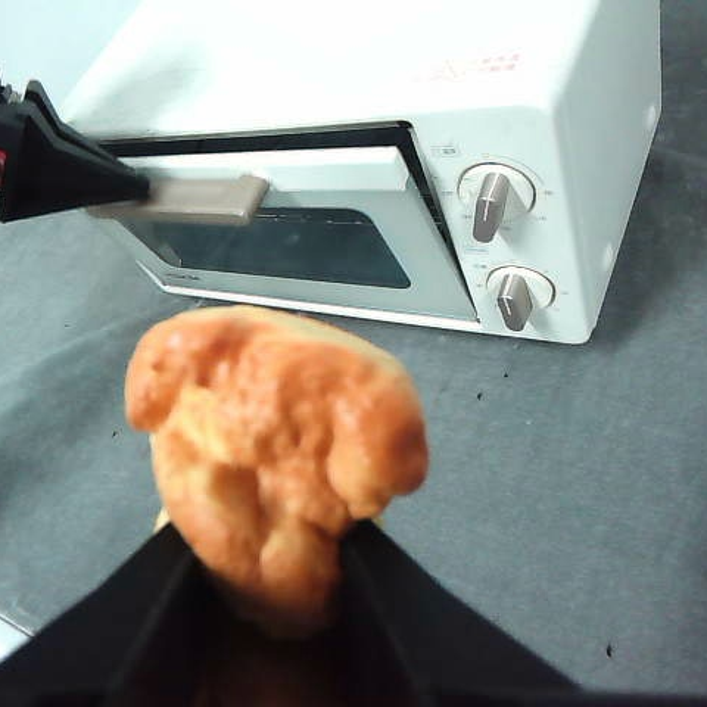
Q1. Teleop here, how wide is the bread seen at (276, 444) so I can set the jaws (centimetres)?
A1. 4.1 cm

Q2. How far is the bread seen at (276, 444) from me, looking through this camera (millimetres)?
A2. 89 mm

